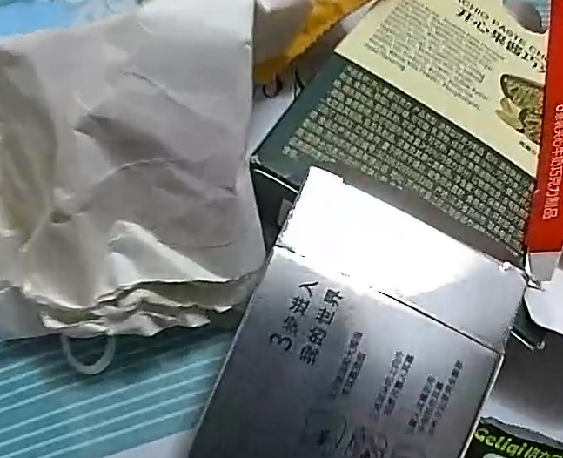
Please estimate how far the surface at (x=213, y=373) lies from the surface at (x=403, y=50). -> 11.2 cm
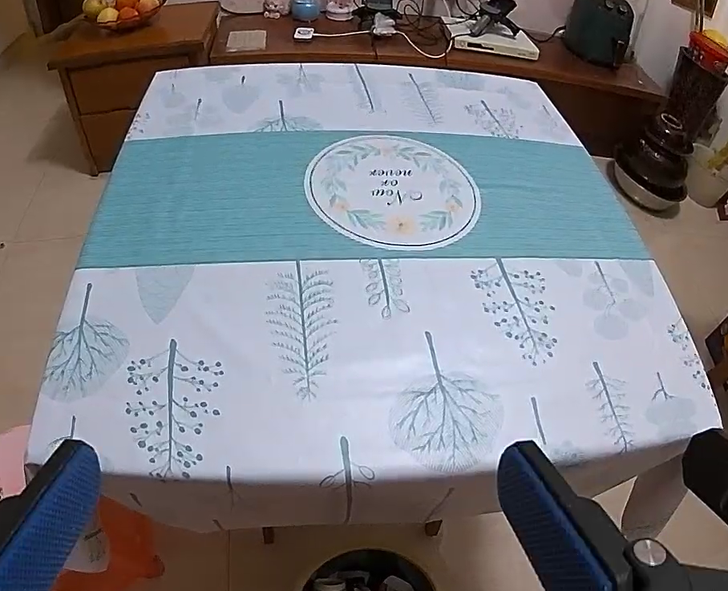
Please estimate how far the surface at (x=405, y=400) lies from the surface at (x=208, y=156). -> 38.0 cm
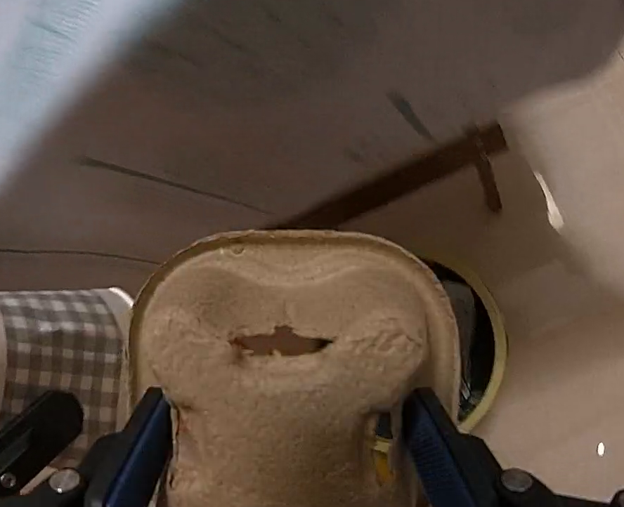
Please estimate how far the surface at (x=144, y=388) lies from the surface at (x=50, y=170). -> 9.7 cm
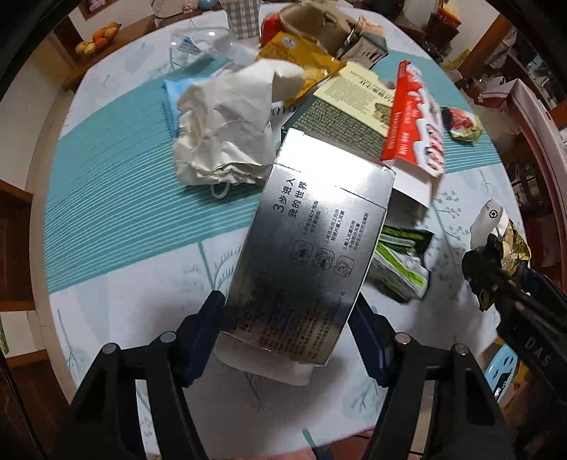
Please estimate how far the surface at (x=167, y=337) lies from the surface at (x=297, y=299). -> 5.2 cm
